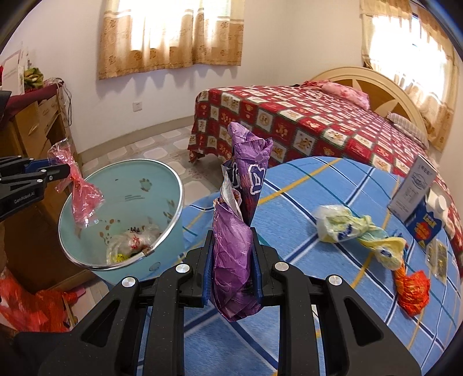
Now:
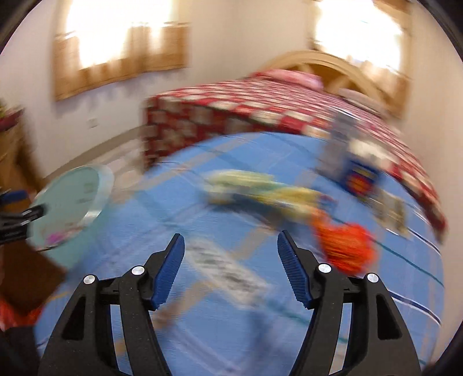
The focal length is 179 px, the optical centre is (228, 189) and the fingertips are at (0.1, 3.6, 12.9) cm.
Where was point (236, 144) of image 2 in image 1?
[321, 168]
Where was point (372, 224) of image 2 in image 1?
[427, 270]
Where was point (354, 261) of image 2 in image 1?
[418, 305]
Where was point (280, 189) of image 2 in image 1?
[380, 234]
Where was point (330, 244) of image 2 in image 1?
[406, 289]
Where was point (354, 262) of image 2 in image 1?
[417, 305]
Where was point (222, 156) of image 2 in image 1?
[310, 181]
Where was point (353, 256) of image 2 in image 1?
[418, 300]
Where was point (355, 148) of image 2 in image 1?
[428, 197]
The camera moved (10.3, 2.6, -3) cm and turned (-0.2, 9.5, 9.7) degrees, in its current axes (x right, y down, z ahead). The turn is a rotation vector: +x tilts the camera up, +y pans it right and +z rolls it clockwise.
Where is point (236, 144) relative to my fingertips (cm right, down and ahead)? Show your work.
Same point in image 1: (321, 168)
Lens distortion: too large to triangulate
Depth ≈ 36.1 cm
Right of the camera ≈ 1.6 cm
Down from the camera ≈ -9.4 cm
From the fingertips = (right, down, depth) - fingertips = (1.6, -9.4, 36.1) - (0.1, 3.6, 12.9) = (1.5, -13.0, 23.2) cm
Between the fingers? no
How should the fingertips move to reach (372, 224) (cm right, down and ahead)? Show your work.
Same point in image 1: (427, 270)
Lens distortion: too large to triangulate
Depth ≈ 21.9 cm
Right of the camera ≈ 23.5 cm
Down from the camera ≈ 5.7 cm
From the fingertips = (right, down, depth) - fingertips = (23.5, 5.7, 21.9) - (0.1, 3.6, 12.9) = (23.4, 2.1, 9.0) cm
Between the fingers? no
